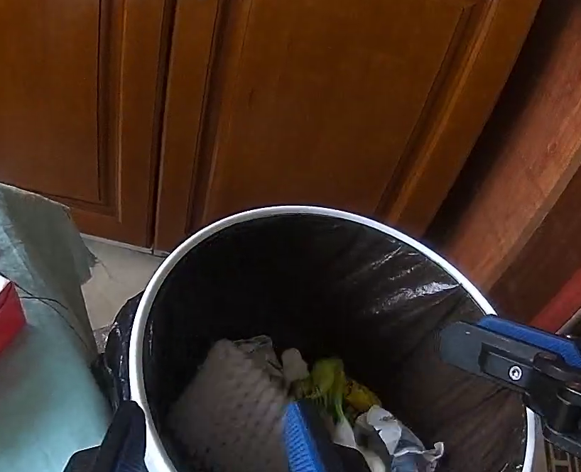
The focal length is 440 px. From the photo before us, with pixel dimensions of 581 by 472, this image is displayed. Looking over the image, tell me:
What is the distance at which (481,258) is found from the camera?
72.0 cm

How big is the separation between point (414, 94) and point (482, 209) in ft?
0.981

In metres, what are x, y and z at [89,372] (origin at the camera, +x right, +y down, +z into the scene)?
(-0.084, 0.057, 0.170)

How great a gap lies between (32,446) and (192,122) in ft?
1.619

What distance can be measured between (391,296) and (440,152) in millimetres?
404

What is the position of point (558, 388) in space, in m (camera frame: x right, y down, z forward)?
(0.100, 0.050, 0.135)

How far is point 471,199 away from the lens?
0.781 m

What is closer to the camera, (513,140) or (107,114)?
(107,114)

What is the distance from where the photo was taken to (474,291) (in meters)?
0.228

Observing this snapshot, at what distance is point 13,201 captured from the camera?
235 mm

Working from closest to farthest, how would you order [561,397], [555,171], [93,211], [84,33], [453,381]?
[561,397], [453,381], [84,33], [555,171], [93,211]

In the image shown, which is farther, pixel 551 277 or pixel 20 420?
pixel 551 277

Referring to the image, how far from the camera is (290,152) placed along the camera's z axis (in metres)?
0.601

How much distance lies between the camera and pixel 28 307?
0.180m

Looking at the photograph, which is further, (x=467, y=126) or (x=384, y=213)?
(x=384, y=213)

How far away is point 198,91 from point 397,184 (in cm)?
30.3

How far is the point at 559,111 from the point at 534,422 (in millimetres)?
532

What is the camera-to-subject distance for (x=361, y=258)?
250 mm

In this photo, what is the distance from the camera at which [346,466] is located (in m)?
0.087

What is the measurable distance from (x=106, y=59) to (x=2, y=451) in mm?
506

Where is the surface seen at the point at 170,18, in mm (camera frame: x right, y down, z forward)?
(-131, -265, 478)

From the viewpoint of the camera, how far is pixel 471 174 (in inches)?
30.90

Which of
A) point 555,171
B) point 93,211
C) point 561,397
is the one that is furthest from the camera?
point 93,211
